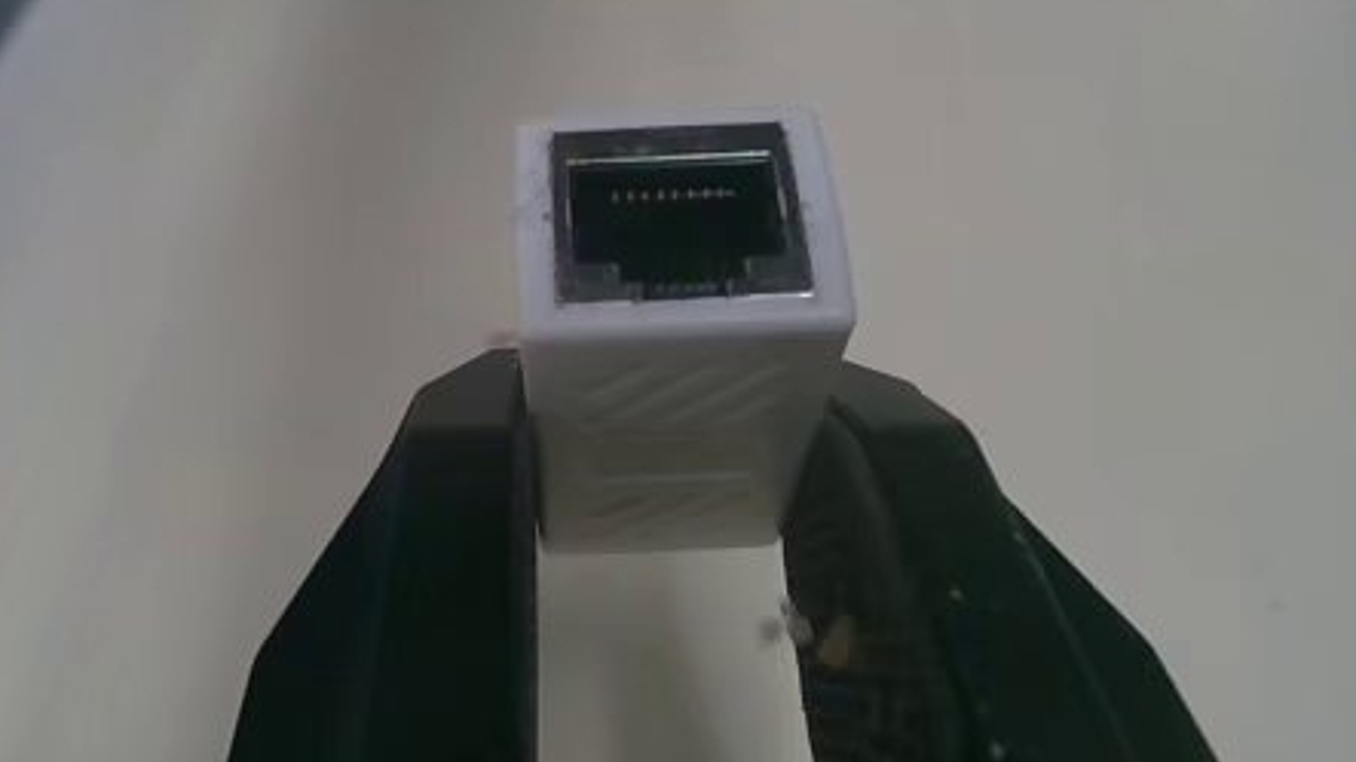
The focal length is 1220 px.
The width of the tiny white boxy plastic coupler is 2.1 cm.
